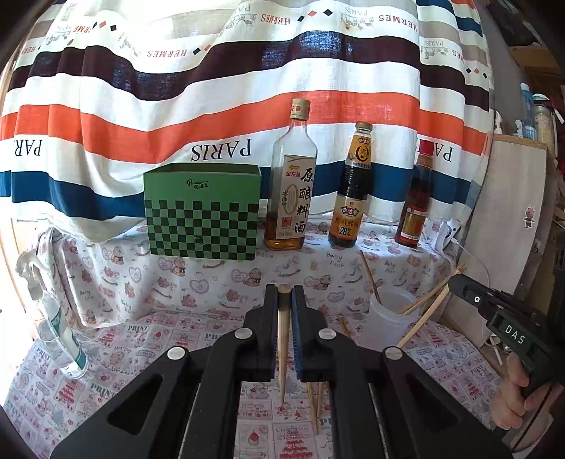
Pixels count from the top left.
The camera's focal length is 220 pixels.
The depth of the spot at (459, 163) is 0.35 m.
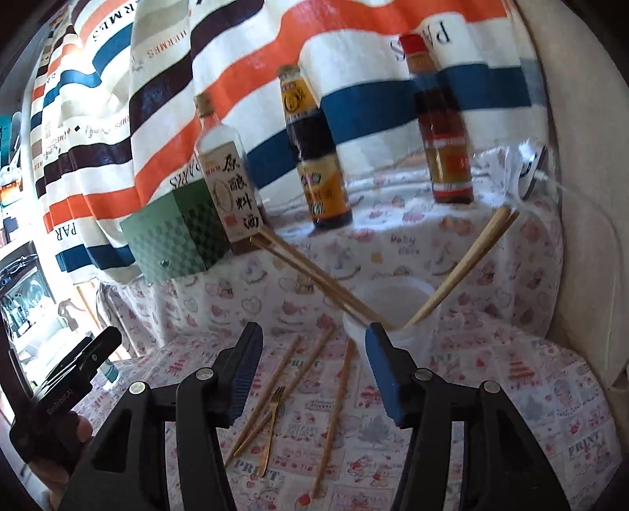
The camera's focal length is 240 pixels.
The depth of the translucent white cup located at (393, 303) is 0.26 m.
